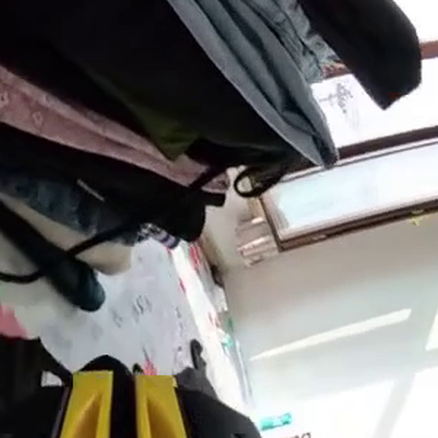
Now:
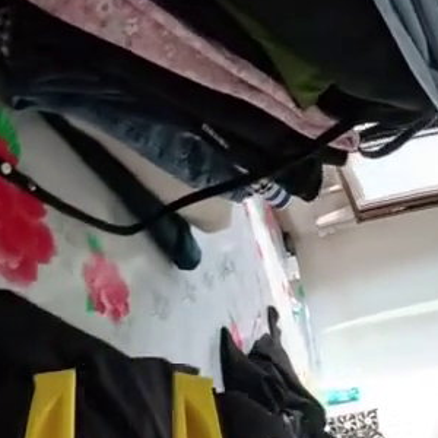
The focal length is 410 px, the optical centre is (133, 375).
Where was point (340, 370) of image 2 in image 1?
[272, 396]
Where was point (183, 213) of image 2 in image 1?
[83, 258]
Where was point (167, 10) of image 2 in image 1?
[33, 83]
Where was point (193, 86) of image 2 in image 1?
[62, 149]
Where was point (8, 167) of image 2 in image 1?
out of view
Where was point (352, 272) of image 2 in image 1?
[279, 300]
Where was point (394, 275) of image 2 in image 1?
[320, 300]
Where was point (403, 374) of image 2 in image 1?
[334, 395]
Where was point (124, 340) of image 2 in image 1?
hidden
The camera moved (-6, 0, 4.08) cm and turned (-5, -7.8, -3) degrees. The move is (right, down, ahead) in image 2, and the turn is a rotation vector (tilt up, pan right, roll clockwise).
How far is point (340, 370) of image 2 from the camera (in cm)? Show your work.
In image 1: (272, 396)
Lens distortion: too large to triangulate
Depth by eye ≈ 238.9 cm
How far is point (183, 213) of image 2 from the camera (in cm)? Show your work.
In image 1: (83, 258)
Lens distortion: too large to triangulate
Depth by eye ≈ 62.3 cm
